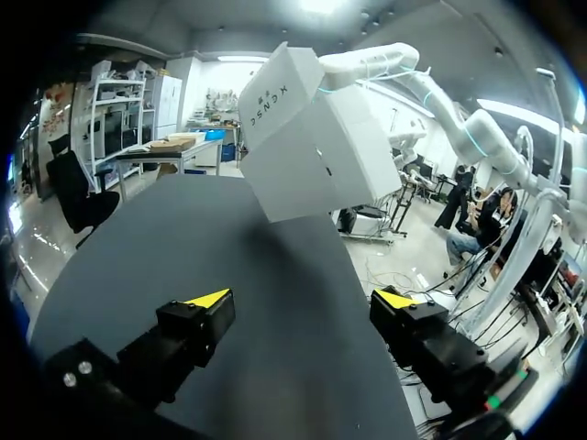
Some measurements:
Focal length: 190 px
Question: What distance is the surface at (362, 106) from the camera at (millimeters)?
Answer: 176 mm.

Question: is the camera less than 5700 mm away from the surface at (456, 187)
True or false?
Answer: True.

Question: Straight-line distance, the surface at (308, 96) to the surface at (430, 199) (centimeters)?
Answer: 561.1 cm.

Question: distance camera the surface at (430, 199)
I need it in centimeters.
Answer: 450.0 cm.

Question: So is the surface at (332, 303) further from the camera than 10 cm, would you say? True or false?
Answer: True.

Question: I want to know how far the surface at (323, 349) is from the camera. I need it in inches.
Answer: 9.3 in.

